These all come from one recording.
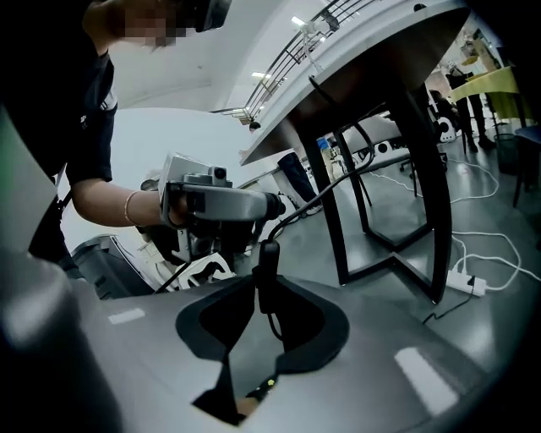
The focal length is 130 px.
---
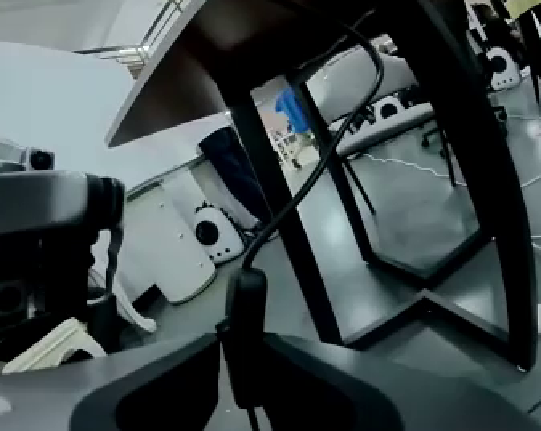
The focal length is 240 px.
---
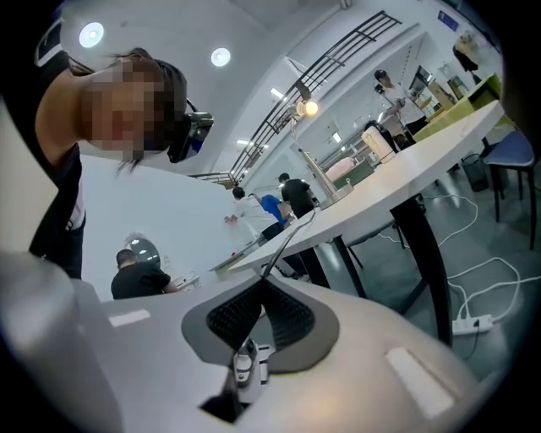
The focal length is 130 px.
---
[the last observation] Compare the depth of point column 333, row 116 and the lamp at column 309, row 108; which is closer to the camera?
The lamp at column 309, row 108

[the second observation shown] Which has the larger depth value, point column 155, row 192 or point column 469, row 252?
Point column 155, row 192

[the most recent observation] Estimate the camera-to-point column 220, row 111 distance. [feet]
Approx. 12.4 feet

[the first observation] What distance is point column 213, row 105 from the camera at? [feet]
Approx. 15.1 feet

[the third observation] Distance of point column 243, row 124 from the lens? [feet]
Approx. 16.5 feet

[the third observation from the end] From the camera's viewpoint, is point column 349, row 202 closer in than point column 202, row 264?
No

